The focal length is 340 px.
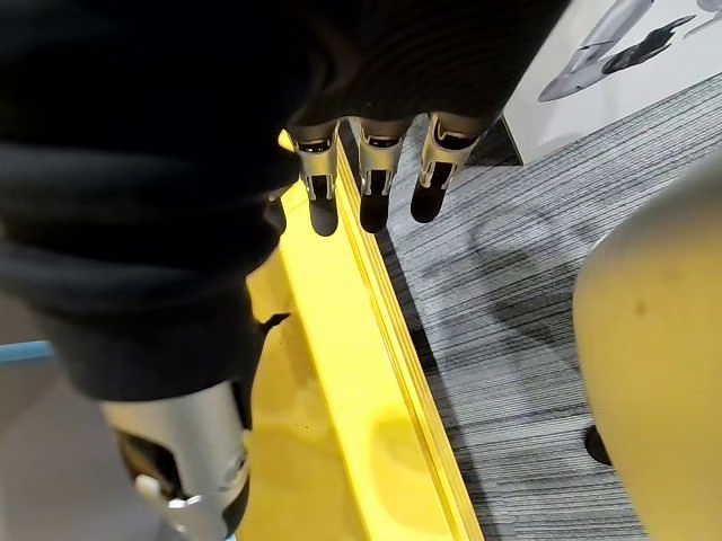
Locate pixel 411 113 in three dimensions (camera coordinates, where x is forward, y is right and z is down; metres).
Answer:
(0.082, 0.015, -0.042)

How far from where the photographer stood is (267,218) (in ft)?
0.212

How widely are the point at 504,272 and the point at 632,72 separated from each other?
29.2cm

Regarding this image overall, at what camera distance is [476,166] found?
54.9 centimetres

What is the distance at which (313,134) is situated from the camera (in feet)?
0.370

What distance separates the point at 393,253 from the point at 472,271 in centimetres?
15.0

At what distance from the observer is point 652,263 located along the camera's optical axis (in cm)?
9.3

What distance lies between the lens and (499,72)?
72 millimetres

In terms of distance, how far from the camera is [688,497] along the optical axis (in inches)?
3.62

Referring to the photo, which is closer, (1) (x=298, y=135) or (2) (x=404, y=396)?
(1) (x=298, y=135)

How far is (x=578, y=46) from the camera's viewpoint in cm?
26.7

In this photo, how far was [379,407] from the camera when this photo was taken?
460 mm

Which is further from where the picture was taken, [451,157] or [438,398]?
[438,398]

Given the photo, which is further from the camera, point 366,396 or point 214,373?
point 366,396

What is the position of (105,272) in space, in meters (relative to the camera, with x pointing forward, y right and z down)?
(0.050, -0.036, -0.002)

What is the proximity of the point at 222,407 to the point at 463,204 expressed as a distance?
565mm

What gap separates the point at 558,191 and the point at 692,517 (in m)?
0.499

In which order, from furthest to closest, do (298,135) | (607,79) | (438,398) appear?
(438,398) > (607,79) > (298,135)

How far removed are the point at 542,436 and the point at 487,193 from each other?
396 mm

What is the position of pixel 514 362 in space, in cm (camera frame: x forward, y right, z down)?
(54.6, 26.9, 12.7)

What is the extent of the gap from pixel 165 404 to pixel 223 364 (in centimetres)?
1.2

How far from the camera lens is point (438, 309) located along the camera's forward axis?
24.11 inches

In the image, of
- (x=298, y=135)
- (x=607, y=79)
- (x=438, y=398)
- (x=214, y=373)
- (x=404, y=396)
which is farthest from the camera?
(x=438, y=398)
